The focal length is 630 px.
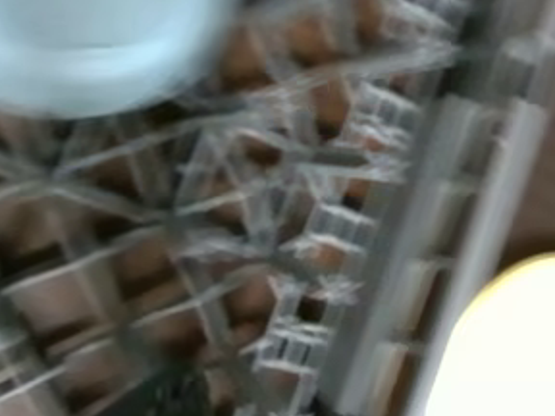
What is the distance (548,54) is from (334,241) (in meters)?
0.145

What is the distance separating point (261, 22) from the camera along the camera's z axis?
1.021 feet

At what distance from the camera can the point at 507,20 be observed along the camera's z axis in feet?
0.947

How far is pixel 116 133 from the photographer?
295 millimetres

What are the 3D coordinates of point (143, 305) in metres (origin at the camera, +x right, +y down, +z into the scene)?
(-0.060, 0.045, 0.311)

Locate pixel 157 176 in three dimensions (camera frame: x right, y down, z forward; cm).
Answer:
(-5.4, -1.5, 30.4)

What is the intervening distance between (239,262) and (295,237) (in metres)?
0.031

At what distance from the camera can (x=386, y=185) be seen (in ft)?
1.102

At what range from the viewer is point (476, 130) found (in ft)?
0.940

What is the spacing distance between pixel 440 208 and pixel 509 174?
0.135 feet

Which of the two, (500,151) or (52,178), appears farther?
(52,178)

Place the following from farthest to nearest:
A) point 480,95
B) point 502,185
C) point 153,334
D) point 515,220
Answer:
point 515,220 > point 153,334 > point 480,95 > point 502,185

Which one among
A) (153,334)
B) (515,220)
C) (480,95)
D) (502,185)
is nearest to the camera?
(502,185)

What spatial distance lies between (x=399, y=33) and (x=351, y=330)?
0.535 feet

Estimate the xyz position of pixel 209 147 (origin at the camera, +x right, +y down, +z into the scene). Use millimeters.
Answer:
(-31, -29, 309)

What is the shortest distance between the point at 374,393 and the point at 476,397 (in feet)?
0.400

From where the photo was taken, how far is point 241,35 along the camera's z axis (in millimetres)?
309

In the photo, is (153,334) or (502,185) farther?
(153,334)

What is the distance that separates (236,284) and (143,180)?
0.068m

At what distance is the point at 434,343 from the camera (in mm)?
269

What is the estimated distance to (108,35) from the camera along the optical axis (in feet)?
0.898

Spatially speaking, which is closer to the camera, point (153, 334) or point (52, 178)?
point (52, 178)

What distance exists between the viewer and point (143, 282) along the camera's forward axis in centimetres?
30.9
